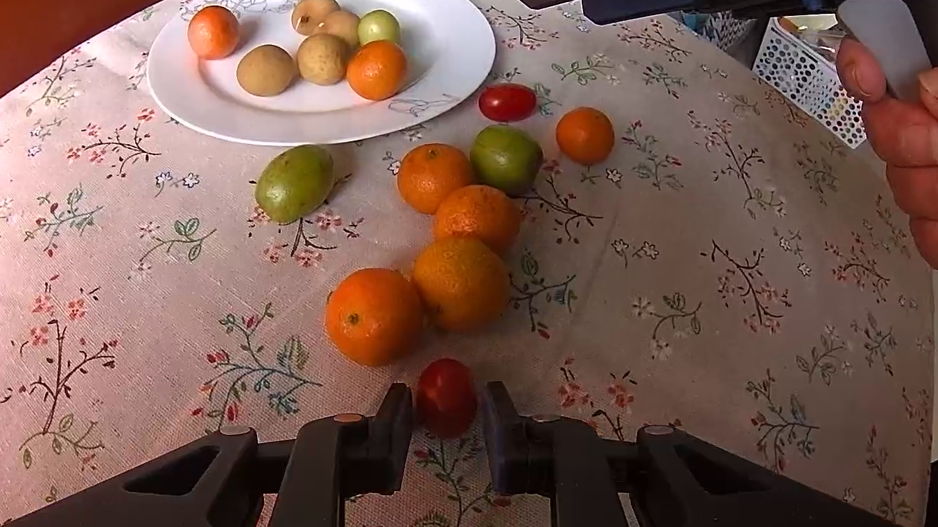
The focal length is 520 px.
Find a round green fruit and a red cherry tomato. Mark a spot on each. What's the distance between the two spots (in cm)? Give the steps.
Round green fruit: pixel (506, 157), depth ≈ 22.0 cm
Red cherry tomato: pixel (446, 397), depth ≈ 16.0 cm
Difference in the image plane ≈ 9.3 cm
Depth difference = 22.0 − 16.0 = 6.0 cm
Distance = √(difference in the image plane² + depth difference²) = √(9.3² + 6.0²) = 11.1 cm
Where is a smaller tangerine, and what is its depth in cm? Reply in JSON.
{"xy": [584, 134], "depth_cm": 24.0}
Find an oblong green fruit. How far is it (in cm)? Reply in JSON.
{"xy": [294, 182], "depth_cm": 19.7}
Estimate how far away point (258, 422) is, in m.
0.160
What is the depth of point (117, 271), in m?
0.182
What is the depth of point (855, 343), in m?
0.219
